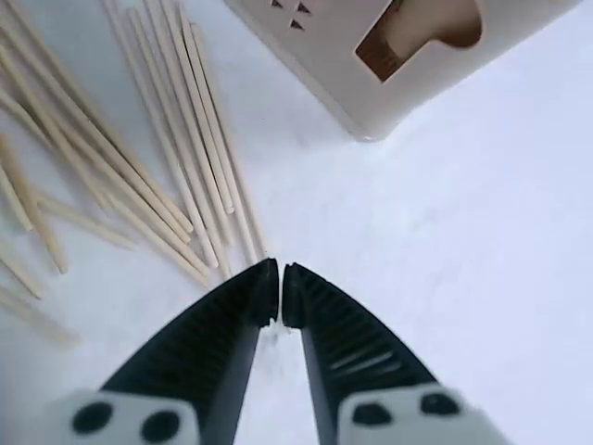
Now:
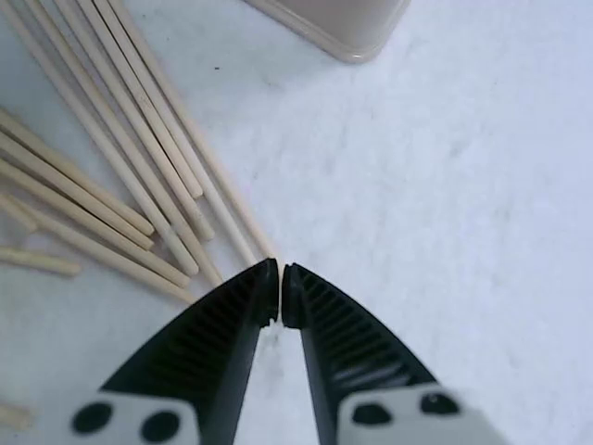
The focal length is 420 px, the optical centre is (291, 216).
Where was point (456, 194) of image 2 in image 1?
[413, 253]
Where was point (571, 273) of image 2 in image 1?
[479, 330]
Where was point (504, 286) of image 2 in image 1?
[429, 328]
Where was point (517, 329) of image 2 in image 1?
[430, 361]
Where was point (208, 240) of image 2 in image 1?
[229, 246]
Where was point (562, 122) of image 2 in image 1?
[503, 219]
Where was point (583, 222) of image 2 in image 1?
[498, 295]
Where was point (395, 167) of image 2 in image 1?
[374, 223]
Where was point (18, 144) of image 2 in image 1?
[109, 143]
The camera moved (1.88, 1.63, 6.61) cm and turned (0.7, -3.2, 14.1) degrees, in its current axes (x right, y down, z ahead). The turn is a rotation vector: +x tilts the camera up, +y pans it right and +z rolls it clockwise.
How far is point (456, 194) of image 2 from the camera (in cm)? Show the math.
In image 1: (413, 253)
Lens distortion: small
With the camera's turn undone = (413, 253) rotated by (-0.7, 3.2, -14.1) degrees = (445, 225)
Disparity in y = 225 - 194 = 31 px
Pixels from centre = 225 - 216 = 9 px
Depth = (focal length * move down - pixels from centre * move ahead) / disparity = (420 * 1.63 - 9 * 6.61) / 31 = (684.6 - 59.49) / 31 = 625.11 / 31 = 20.2 cm
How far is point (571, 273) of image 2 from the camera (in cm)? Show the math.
In image 1: (479, 330)
Lens distortion: small
With the camera's turn undone = (479, 330) rotated by (-0.7, 3.2, -14.1) degrees = (532, 285)
Disparity in x = 532 - 571 = -39 px
Pixels from centre = 532 - 291 = 241 px
Depth = (focal length * move right - pixels from centre * move ahead) / disparity = (420 * 1.88 - 241 * 6.61) / (-39) = (789.6 - 1593.01) / (-39) = -803.41 / (-39) = 20.6 cm
